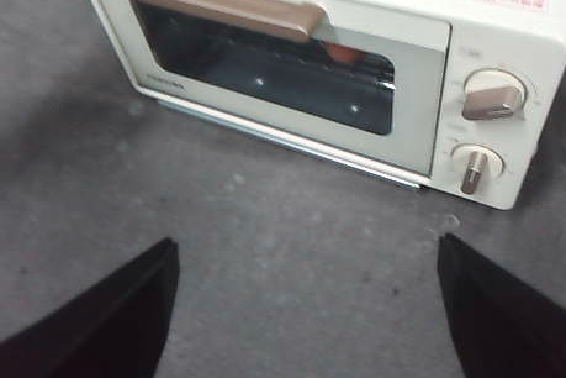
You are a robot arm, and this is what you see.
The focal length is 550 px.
The TCP reaches the handle near column 291, row 22 after a tool-frame translation of 0.9 centimetres left, 0.5 centimetres up and 23.5 centimetres forward.
I need to move sideways to line up with the toaster oven near column 363, row 1, and the move is 3.4 centimetres right.
The forward offset of the toaster oven near column 363, row 1 from the gripper's fingertips along the gripper's pointing direction is 23.5 centimetres.
In the end effector frame, the vertical misalignment between the approach axis and the toaster oven near column 363, row 1 is 1.7 centimetres up.
